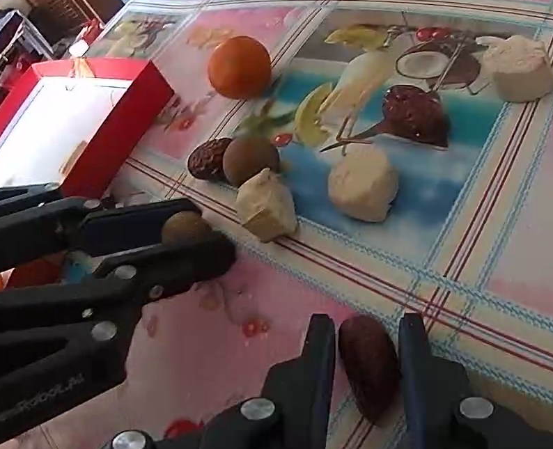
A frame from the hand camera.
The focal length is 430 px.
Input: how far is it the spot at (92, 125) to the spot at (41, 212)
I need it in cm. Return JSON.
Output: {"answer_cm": 16.6}
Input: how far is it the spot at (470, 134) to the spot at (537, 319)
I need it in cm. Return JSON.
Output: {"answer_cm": 7.5}
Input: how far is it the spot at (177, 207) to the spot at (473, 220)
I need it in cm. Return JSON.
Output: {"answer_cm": 11.6}
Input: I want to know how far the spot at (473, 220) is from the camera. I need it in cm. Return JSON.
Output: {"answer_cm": 12.9}
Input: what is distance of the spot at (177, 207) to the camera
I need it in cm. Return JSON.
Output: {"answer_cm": 17.7}
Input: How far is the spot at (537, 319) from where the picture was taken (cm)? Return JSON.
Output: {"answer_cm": 10.4}
